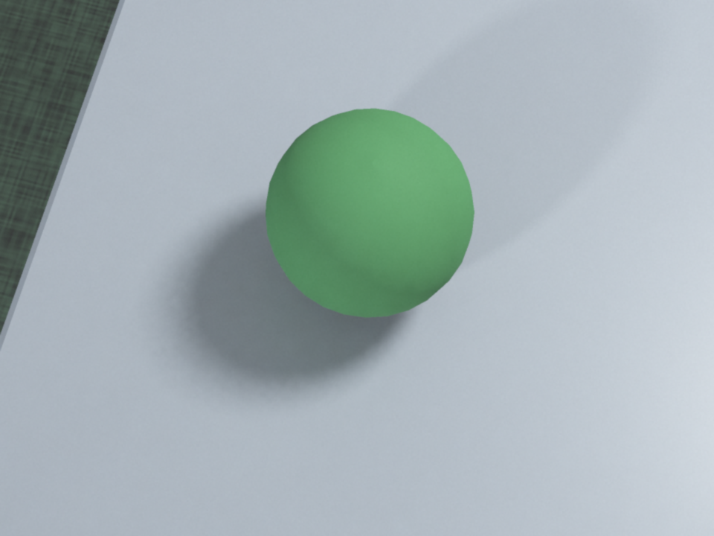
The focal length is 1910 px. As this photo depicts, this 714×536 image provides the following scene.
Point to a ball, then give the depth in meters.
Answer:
(370,213), 0.491 meters

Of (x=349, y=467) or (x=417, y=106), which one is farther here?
(x=417, y=106)

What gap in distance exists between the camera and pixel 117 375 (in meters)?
0.524

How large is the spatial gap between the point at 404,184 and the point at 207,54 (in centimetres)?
10.5

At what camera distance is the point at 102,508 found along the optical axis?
508 mm

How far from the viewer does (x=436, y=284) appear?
50.8 centimetres

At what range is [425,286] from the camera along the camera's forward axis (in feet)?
1.659

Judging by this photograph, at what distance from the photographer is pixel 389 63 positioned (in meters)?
0.573

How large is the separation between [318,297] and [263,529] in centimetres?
6.4

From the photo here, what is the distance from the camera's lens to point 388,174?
0.493 metres

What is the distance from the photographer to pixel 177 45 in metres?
0.570

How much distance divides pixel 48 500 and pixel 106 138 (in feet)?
0.364

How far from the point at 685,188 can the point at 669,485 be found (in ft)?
0.304

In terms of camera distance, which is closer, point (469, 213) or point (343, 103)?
point (469, 213)

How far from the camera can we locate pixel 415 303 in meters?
0.511

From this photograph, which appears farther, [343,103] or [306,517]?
[343,103]

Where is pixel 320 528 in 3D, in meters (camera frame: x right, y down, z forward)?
(-0.010, 0.070, 0.510)

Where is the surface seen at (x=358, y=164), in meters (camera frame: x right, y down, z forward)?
(0.000, -0.027, 0.493)
